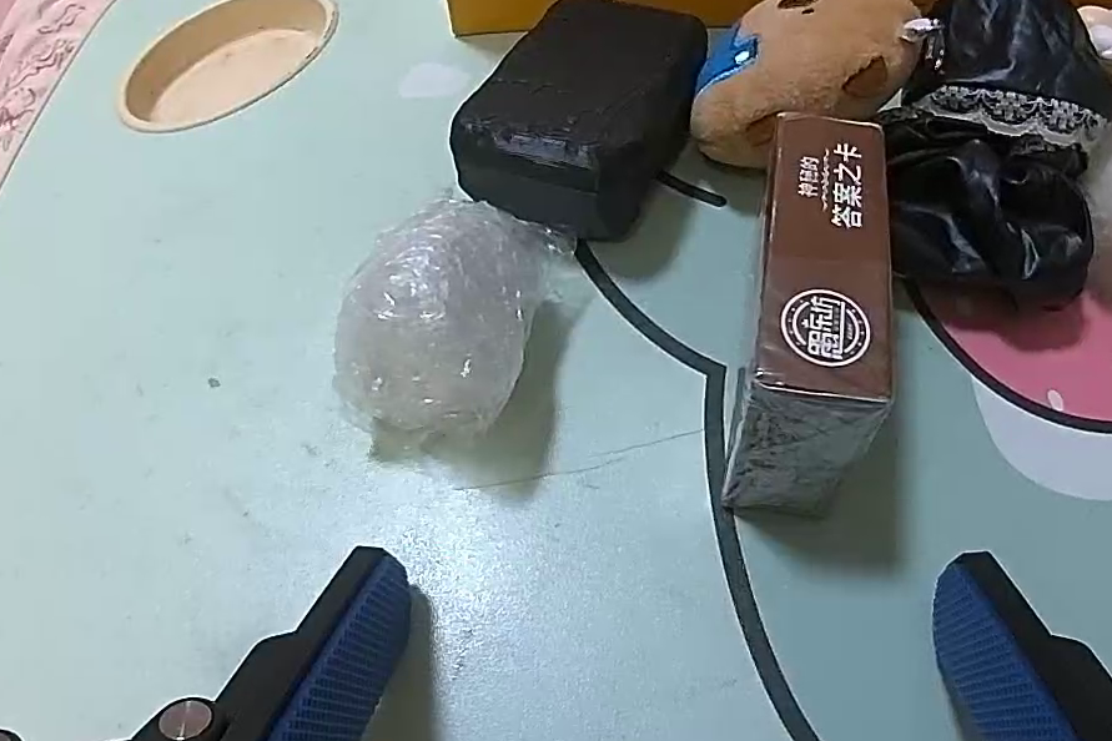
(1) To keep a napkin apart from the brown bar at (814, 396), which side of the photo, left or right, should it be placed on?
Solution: left
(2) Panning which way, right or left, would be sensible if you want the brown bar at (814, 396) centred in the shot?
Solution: right
